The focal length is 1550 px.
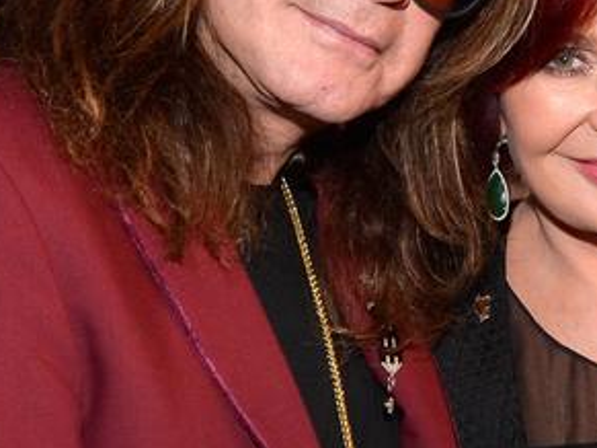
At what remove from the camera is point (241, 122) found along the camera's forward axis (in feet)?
5.91

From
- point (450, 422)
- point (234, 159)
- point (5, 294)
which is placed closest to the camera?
point (5, 294)

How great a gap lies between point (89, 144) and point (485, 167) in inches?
36.7

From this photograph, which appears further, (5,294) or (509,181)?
(509,181)

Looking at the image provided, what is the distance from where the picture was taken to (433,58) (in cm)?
215

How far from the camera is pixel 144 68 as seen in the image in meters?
1.71

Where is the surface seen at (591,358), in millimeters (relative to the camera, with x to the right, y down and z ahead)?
(447, 206, 2350)

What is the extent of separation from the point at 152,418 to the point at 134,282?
0.45 feet

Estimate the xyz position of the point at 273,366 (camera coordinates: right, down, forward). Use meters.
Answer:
(-0.02, 0.15, 1.64)

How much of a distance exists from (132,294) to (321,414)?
0.50 m

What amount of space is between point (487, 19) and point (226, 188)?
0.50m

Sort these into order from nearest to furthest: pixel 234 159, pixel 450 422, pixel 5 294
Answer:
1. pixel 5 294
2. pixel 234 159
3. pixel 450 422

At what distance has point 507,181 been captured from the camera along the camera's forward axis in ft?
8.03

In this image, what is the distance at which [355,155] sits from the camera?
88.7 inches

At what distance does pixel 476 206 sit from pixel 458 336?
22cm

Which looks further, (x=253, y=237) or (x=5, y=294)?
(x=253, y=237)

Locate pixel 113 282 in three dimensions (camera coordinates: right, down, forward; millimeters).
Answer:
(-177, 56, 1522)

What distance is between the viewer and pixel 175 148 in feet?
5.57

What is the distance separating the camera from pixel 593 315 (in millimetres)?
2395

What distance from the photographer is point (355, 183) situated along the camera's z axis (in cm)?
223

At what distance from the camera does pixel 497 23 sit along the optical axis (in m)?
2.02

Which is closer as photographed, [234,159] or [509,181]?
[234,159]

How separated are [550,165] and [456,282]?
0.22 metres
